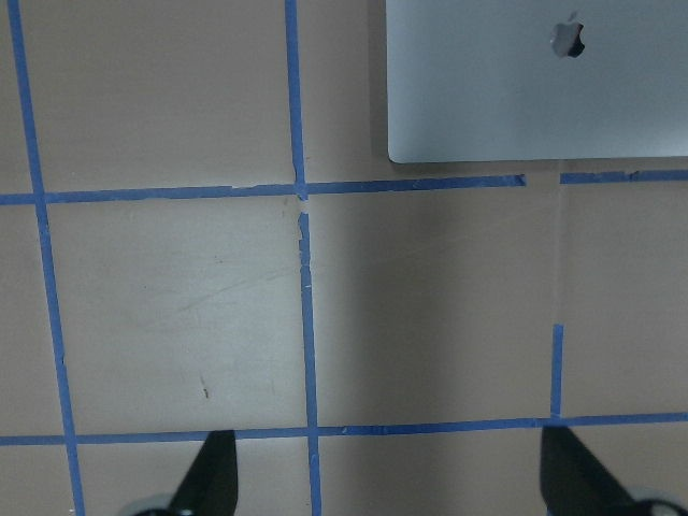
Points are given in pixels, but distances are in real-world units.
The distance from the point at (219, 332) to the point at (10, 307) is 20.1 centimeters.
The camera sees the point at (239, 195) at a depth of 45.7 centimeters.
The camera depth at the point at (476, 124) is 43.9 centimeters.
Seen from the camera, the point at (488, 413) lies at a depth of 49.5 centimeters.
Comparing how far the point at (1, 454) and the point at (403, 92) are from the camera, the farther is the point at (1, 454).
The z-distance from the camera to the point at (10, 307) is 47.5 centimeters.
